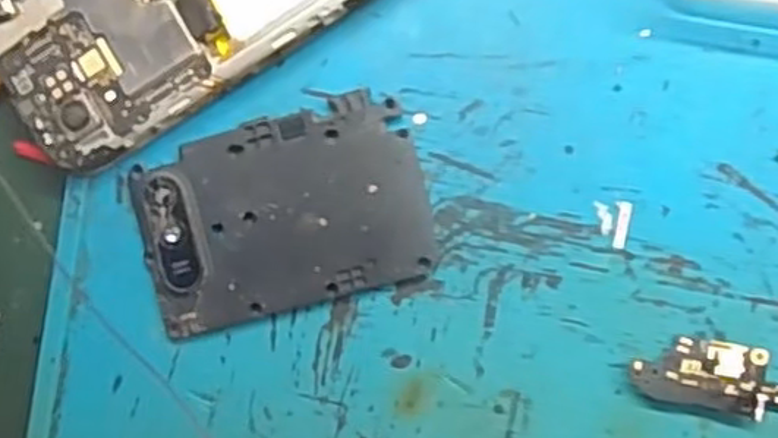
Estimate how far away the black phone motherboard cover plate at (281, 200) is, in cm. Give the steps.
Opposite edges: (142, 246), (424, 174)
True size ≈ 6.8 cm
Size in pixels = √((424 - 142)² + (246 - 174)²) = 291 px
Focal length ≈ 890 px
Depth = focal length · true size / size in pixels = 890 · 6.8 / 291 = 20.8 cm
